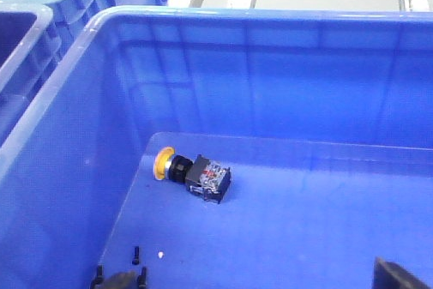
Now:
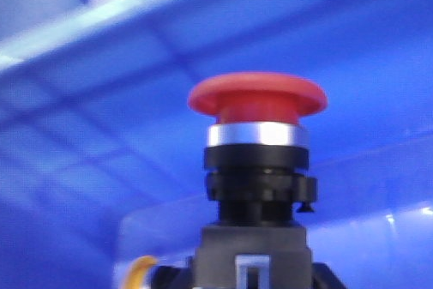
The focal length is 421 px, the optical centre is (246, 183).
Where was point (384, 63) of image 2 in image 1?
[330, 89]
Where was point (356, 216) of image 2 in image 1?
[291, 168]
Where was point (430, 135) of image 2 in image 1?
[340, 143]
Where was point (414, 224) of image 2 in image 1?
[319, 178]
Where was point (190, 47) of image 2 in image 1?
[253, 43]
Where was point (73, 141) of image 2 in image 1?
[167, 68]
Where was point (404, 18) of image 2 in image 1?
[344, 70]
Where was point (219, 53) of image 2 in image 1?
[263, 52]
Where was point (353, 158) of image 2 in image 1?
[299, 142]
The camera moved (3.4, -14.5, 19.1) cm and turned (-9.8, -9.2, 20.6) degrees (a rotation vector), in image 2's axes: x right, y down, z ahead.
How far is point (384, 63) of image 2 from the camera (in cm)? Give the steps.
Match in image 1: (330, 89)
Lens distortion: small
With the camera's turn undone = (330, 89) rotated by (9.8, 9.2, -20.6) degrees = (352, -34)
Parallax in y = -34 - 63 = -97 px
Pixels from centre = -34 - 183 = -217 px
Depth = (focal length * move down - pixels from centre * move ahead) / parallax = (421 * (-14.5) - (-217) * 19.1) / (-97) = (-6104.5 - (-4144.7)) / (-97) = -1959.8 / (-97) = 20.2 cm
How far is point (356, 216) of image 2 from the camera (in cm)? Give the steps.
Match in image 1: (291, 168)
Lens distortion: small
With the camera's turn undone = (291, 168) rotated by (9.8, 9.2, -20.6) degrees = (340, 66)
Parallax in y = 66 - 216 = -150 px
Pixels from centre = 66 - 183 = -117 px
Depth = (focal length * move down - pixels from centre * move ahead) / parallax = (421 * (-14.5) - (-117) * 19.1) / (-150) = (-6104.5 - (-2234.7)) / (-150) = -3869.8 / (-150) = 25.8 cm
